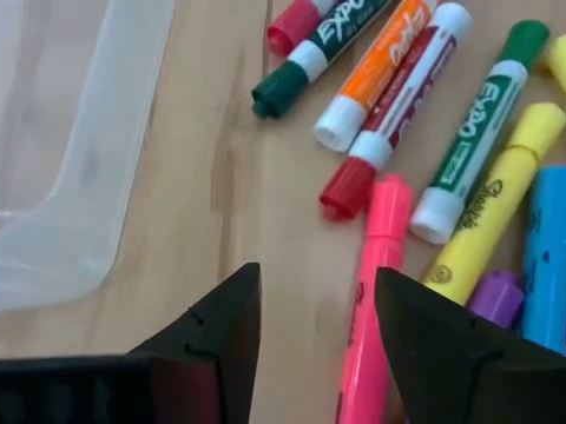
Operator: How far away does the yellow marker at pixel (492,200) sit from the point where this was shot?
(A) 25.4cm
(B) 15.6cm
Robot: (B)
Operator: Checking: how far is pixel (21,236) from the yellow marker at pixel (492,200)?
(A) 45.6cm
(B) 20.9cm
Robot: (B)
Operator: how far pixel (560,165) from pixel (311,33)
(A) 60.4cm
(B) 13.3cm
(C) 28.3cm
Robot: (B)
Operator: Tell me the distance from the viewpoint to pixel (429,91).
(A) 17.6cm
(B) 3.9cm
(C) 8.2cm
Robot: (A)
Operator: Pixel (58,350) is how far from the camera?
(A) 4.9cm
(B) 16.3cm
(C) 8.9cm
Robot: (B)
